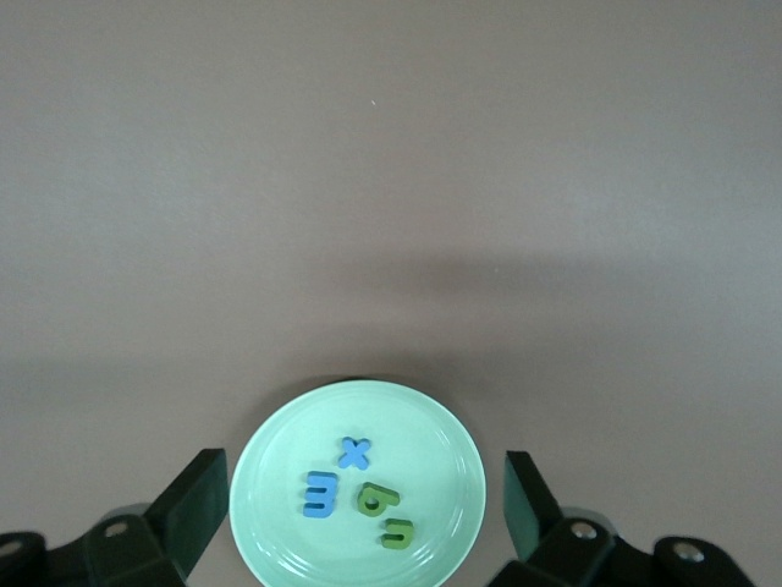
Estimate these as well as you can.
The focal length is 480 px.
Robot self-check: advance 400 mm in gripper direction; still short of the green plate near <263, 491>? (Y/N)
N

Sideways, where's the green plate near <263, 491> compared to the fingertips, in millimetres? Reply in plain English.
Centering the tool tip on the green plate near <263, 491> calls for a sideways translation of 96 mm to the left.

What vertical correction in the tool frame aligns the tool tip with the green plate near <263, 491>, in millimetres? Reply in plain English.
Aligning the fingers with the green plate near <263, 491>, as seen in the wrist camera, takes a vertical move of 111 mm down.

